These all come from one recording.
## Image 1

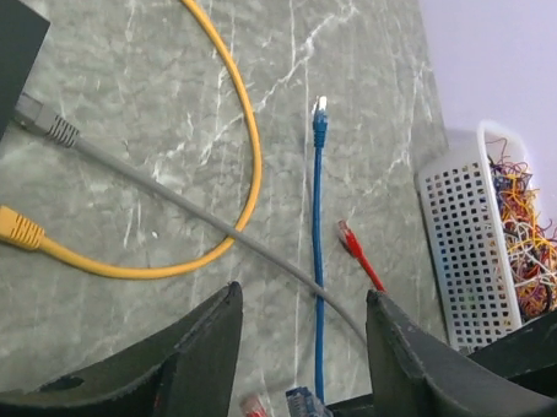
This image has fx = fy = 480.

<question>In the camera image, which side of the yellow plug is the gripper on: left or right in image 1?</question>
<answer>Right</answer>
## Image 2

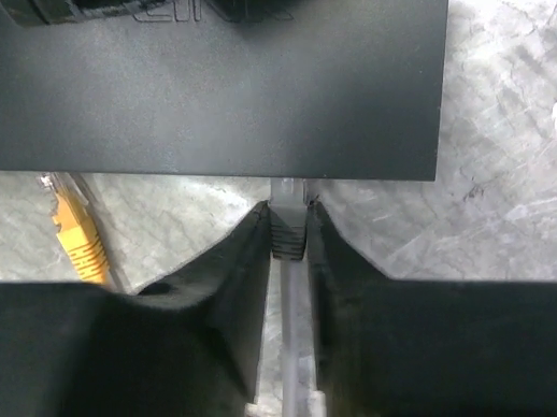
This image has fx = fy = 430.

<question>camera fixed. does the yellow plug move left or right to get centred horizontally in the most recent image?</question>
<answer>Right</answer>
